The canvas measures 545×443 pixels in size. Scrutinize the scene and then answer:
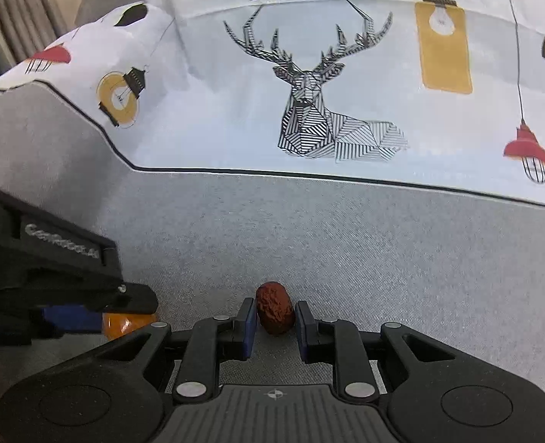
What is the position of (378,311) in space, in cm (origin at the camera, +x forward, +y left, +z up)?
(16.0, -6.5, -5.5)

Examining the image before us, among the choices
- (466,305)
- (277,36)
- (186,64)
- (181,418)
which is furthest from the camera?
(186,64)

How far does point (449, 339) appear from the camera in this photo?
0.14 meters

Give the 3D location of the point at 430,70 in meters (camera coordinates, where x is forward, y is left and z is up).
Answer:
(0.238, -0.165, 0.163)

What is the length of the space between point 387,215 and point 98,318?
21.9 cm

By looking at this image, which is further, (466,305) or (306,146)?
(306,146)

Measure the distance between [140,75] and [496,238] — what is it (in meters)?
0.38

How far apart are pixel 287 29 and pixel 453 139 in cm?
21.6

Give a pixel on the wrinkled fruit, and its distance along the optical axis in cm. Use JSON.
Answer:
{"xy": [275, 308], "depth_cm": 13.3}

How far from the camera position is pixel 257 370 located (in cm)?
14.9

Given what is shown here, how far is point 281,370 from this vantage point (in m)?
0.15

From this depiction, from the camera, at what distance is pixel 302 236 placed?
0.20 metres

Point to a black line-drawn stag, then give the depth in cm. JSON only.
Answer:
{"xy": [317, 109], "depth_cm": 27.8}

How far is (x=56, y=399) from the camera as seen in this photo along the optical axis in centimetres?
4.0

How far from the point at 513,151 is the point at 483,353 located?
0.698 ft

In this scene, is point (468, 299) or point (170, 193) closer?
point (468, 299)

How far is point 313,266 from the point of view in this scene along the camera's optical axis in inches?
7.38

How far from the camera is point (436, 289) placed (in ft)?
0.53

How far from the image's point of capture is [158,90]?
0.30 m
